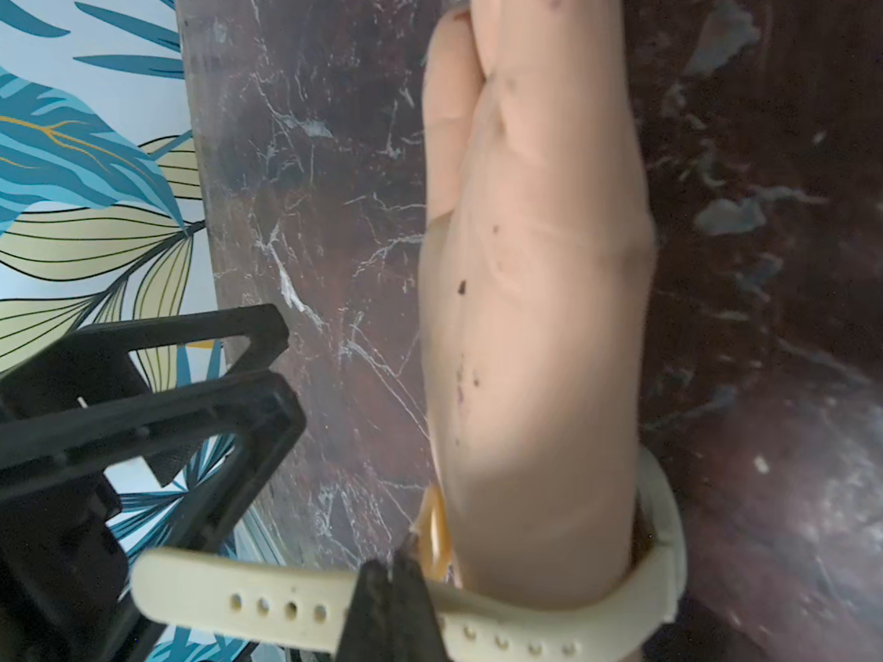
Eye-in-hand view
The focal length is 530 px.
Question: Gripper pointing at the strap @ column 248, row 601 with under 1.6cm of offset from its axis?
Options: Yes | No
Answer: No

